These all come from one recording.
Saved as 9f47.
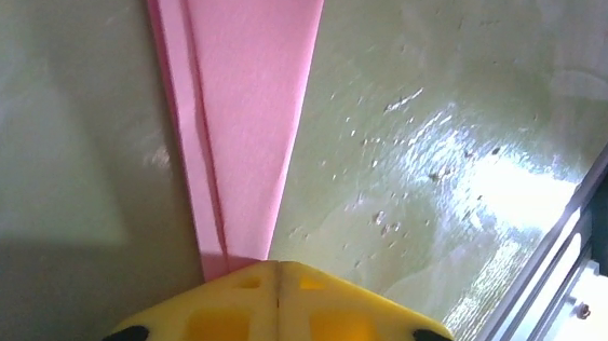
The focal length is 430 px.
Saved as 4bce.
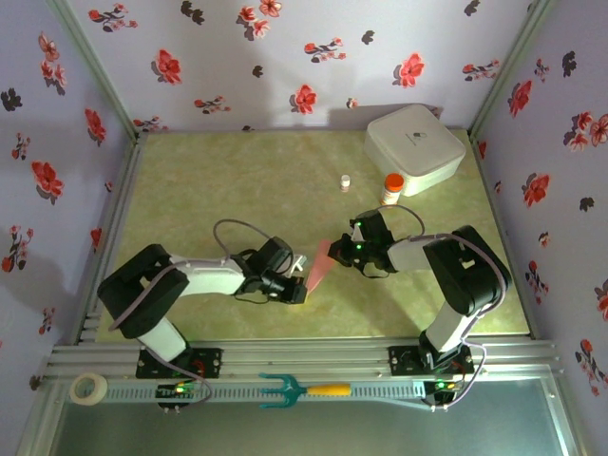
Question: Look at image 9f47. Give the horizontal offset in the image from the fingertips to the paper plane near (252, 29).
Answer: left by 0.2 inches

